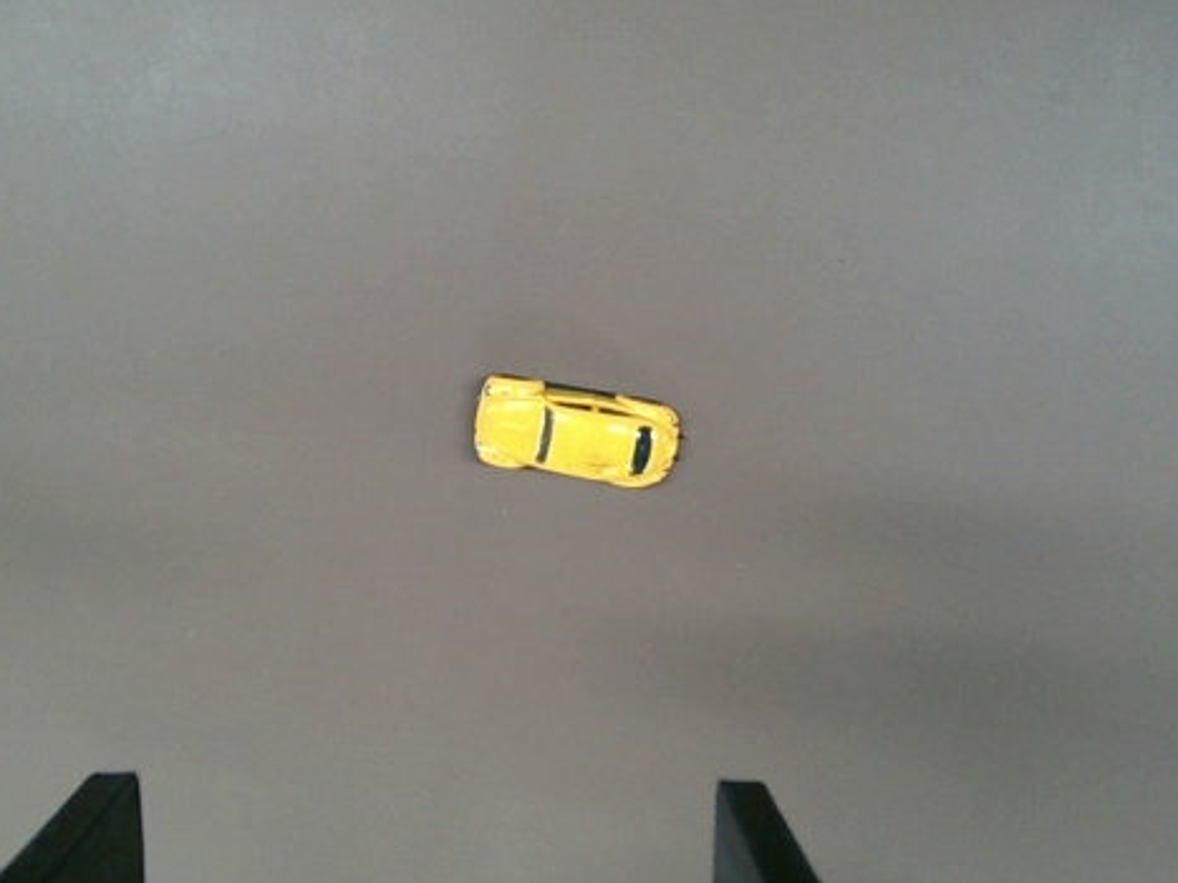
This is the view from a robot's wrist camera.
Work out how long the yellow beetle car near [548, 427] is. Report lengths in cm.
10.5 centimeters.
Tell me the width of the yellow beetle car near [548, 427] in the real world. Report lengths in cm.
4.5 centimeters.
